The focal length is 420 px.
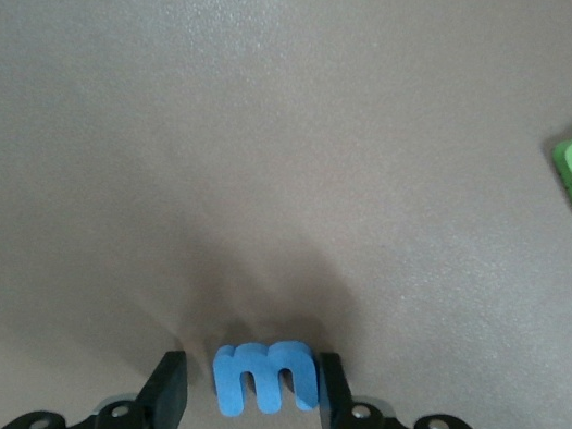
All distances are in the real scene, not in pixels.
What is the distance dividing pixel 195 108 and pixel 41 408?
0.417 ft

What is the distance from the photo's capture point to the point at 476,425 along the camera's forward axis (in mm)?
153

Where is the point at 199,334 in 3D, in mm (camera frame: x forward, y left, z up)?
(151, 31, -44)

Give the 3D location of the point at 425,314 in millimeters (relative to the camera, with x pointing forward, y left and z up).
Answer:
(149, -50, -35)

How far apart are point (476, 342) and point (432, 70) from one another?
0.10m

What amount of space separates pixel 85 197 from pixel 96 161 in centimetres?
1.3

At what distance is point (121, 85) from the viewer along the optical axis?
142mm

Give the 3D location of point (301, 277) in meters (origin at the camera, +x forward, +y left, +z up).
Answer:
(0.148, -0.006, -0.022)

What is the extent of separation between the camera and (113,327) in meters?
0.15

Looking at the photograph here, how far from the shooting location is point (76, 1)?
0.14m

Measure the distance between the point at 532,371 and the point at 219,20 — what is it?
16.4 cm

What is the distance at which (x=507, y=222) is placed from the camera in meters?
0.14

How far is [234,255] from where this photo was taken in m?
0.15

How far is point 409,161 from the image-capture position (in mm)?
143

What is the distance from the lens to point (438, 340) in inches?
5.90

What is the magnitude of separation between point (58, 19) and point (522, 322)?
19.0cm

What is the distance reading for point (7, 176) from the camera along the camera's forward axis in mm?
146
